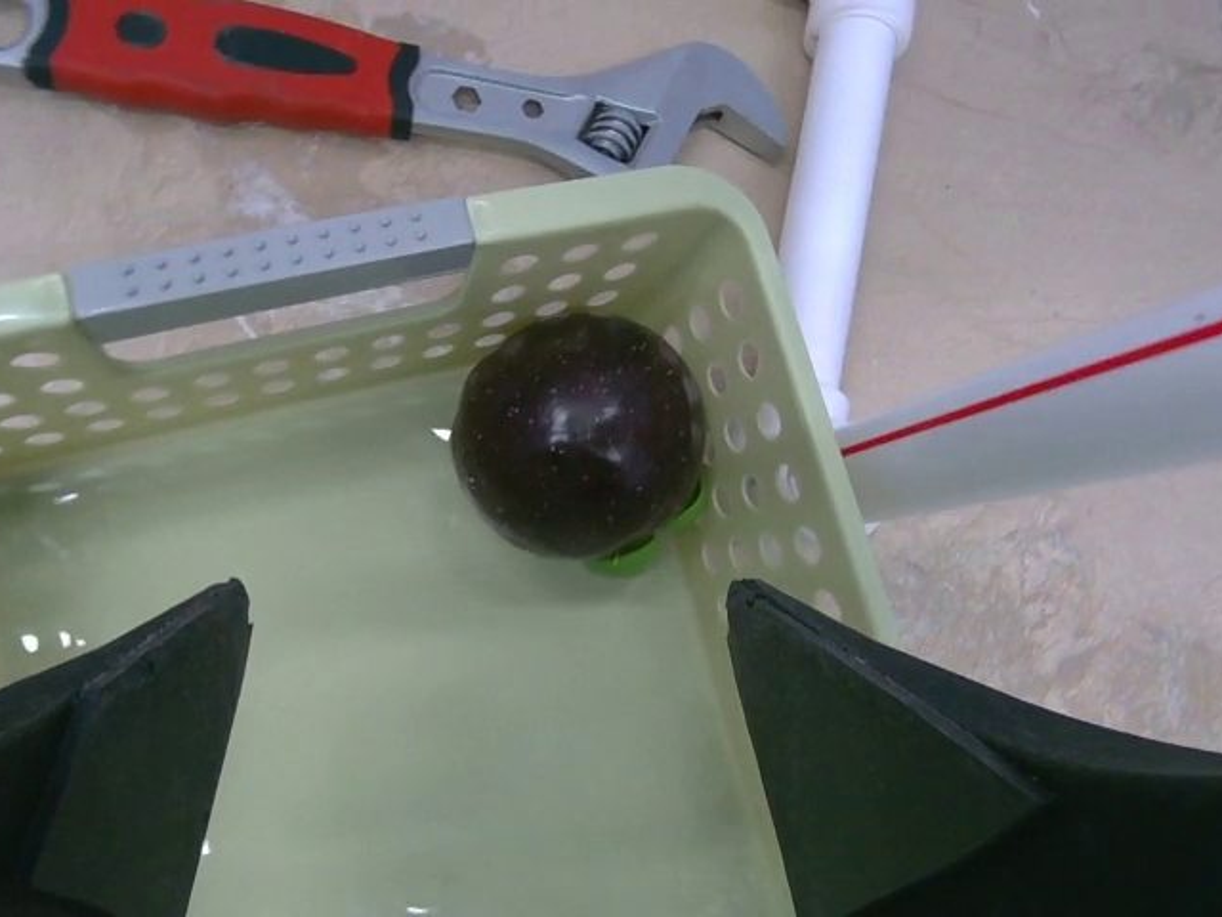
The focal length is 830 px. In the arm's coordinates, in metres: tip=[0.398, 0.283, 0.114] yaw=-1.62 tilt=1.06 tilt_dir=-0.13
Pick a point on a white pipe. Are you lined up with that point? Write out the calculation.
White pipe: pixel (1154, 396)
Where the gripper would land if lowered straight down: (442, 637)
Offset right in the image ~ 0.093 m
Offset up in the image ~ 0.030 m
Image right, in the arm's axes = (cos(yaw), sin(yaw)) = (cos(-1.62), sin(-1.62)) = (-0.049, -0.999)
Image up, in the arm's axes = (-sin(yaw), cos(yaw)) = (0.999, -0.049)
Move = offset right * image right + offset up * image up = 0.093 * (-0.049, -0.999) + 0.030 * (0.999, -0.049) = (0.025, -0.094) m
New position = tip + move = (0.398, 0.283) + (0.025, -0.094) = (0.423, 0.189) m
Length of the move = sqrt(0.025**2 + (-0.094)**2) = 0.097 m
Lined up (within 0.02 m)? 0.097 >= 0.02, so no
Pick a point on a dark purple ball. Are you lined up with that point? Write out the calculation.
Dark purple ball: pixel (581, 425)
Where the gripper would land if lowered straight down: (442, 637)
Offset right in the image ~ 0.026 m
Offset up in the image ~ 0.045 m
Image right, in the arm's axes = (cos(yaw), sin(yaw)) = (cos(-1.62), sin(-1.62)) = (-0.049, -0.999)
Image up, in the arm's axes = (-sin(yaw), cos(yaw)) = (0.999, -0.049)
Move = offset right * image right + offset up * image up = 0.026 * (-0.049, -0.999) + 0.045 * (0.999, -0.049) = (0.044, -0.028) m
New position = tip + move = (0.398, 0.283) + (0.044, -0.028) = (0.442, 0.255) m
Length of the move = sqrt(0.044**2 + (-0.028)**2) = 0.052 m
Lined up (within 0.02 m)? 0.052 >= 0.02, so no
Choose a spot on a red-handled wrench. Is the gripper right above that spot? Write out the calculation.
Red-handled wrench: pixel (228, 62)
Where the gripper would land if lowered straight down: (442, 637)
Offset right in the image ~ -0.067 m
Offset up in the image ~ 0.160 m
Image right, in the arm's axes = (cos(yaw), sin(yaw)) = (cos(-1.62), sin(-1.62)) = (-0.049, -0.999)
Image up, in the arm's axes = (-sin(yaw), cos(yaw)) = (0.999, -0.049)
Move = offset right * image right + offset up * image up = -0.067 * (-0.049, -0.999) + 0.160 * (0.999, -0.049) = (0.163, 0.059) m
New position = tip + move = (0.398, 0.283) + (0.163, 0.059) = (0.561, 0.342) m
Length of the move = sqrt(0.163**2 + 0.059**2) = 0.173 m
Lined up (within 0.02 m)? 0.173 >= 0.02, so no
